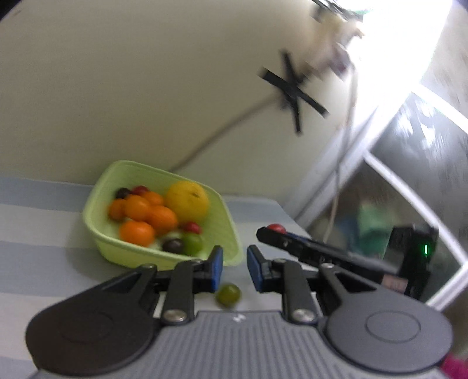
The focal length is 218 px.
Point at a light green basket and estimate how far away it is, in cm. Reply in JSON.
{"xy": [111, 247], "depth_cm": 17.2}
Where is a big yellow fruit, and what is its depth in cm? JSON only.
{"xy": [187, 201], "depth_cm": 28.0}
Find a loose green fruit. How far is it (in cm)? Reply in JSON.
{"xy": [229, 294], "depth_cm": 22.5}
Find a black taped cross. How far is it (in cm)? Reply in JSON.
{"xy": [293, 87], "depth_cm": 35.5}
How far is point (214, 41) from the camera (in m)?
0.238
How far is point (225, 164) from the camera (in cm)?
41.3
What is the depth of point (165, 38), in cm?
20.2
